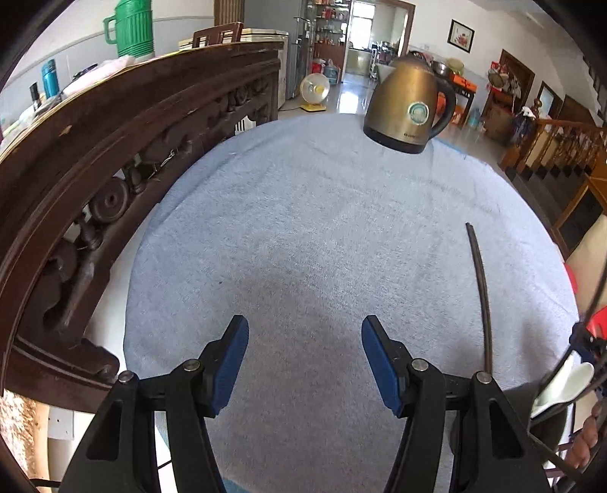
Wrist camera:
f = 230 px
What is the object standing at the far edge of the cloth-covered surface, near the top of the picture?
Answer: An electric kettle.
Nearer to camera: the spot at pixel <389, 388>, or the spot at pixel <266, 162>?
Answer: spot at pixel <389, 388>
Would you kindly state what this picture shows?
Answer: The picture shows a two-jawed gripper facing a cloth-covered surface inside a home, with various household items around it.
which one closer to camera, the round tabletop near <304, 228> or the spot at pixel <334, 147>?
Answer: round tabletop near <304, 228>
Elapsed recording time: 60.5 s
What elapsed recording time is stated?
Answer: The stated elapsed recording time is 60.5 seconds.
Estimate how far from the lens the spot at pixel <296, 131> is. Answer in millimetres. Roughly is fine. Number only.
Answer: 435
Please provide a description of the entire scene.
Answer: A wide-angle view shows a rounded surface covered with a grey-blue cloth, on which an electric kettle and a thin dark stick rest. Two black gripper jaws with blue inner pads extend from the bottom of the picture, and a carved dark wooden piece curves along the left. Behind the surface is a home interior with a staircase on the right and a doorway in the background.
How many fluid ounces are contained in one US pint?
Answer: One US pint contains 16 US fluid ounces.
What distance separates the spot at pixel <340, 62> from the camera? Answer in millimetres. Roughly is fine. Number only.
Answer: 2929
